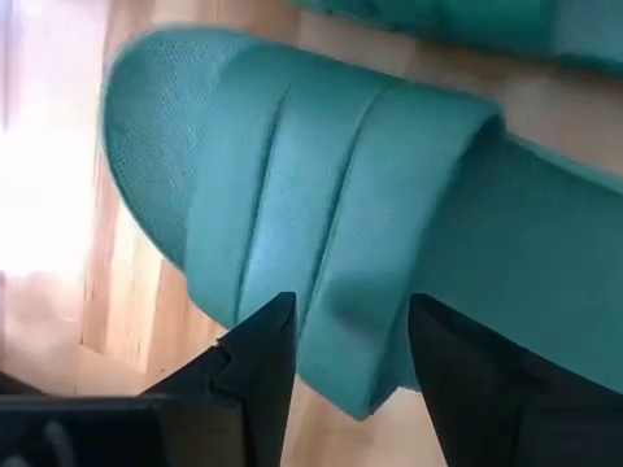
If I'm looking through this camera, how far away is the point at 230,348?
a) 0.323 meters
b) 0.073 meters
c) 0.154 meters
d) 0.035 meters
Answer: b)
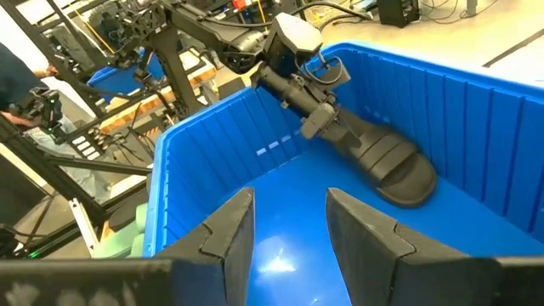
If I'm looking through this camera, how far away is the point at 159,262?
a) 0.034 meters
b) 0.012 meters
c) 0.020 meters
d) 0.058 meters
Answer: a)
